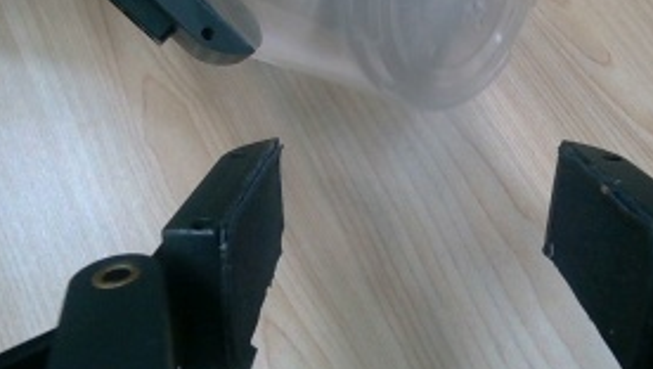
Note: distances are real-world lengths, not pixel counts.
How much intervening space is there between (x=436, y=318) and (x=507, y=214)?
6.1 centimetres

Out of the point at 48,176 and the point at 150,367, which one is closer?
the point at 150,367

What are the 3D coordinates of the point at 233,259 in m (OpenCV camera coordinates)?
(-0.013, 0.010, 0.073)

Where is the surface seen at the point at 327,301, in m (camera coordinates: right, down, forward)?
(0.001, 0.051, 0.227)

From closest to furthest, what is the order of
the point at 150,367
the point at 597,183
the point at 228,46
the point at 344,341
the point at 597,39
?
the point at 150,367, the point at 597,183, the point at 228,46, the point at 344,341, the point at 597,39

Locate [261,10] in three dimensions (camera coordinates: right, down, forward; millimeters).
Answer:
(-15, -40, 118)

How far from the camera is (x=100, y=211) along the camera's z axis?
0.234 metres

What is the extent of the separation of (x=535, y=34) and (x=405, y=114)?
0.092 metres

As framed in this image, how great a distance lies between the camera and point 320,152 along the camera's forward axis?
0.807 ft

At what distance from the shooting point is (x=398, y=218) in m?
0.239

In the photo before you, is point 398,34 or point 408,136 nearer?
point 398,34

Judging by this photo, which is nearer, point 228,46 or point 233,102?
point 228,46

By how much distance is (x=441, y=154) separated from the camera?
24.9 centimetres

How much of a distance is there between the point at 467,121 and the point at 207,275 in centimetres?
20.8

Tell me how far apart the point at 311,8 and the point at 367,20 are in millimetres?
18

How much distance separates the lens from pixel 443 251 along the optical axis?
236 millimetres

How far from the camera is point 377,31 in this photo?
90mm

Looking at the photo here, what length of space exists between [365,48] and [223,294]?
0.049 meters

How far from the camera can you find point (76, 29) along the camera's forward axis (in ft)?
0.842

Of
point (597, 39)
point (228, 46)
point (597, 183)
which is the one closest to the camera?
point (597, 183)

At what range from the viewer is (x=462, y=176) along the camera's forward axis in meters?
0.246

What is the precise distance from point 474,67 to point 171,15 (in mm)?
72

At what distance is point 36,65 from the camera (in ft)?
0.820
